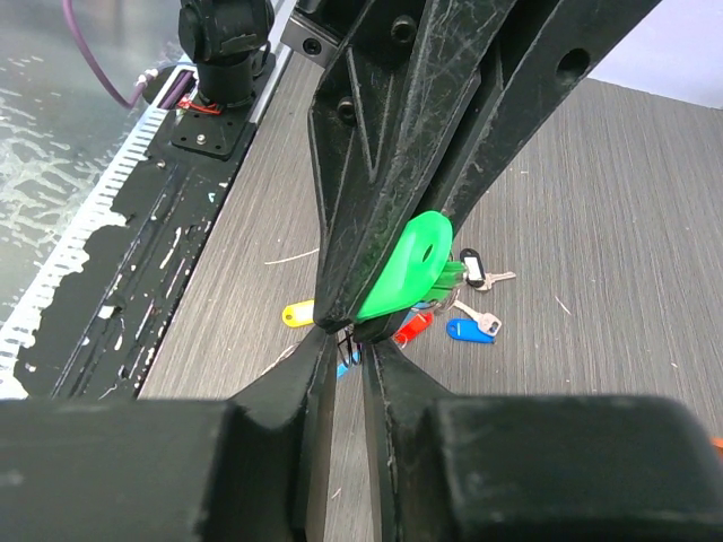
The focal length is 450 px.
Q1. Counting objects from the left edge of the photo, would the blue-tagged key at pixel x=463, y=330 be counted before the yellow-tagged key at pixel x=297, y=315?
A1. no

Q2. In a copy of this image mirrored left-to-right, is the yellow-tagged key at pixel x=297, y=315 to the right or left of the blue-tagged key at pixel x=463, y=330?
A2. right

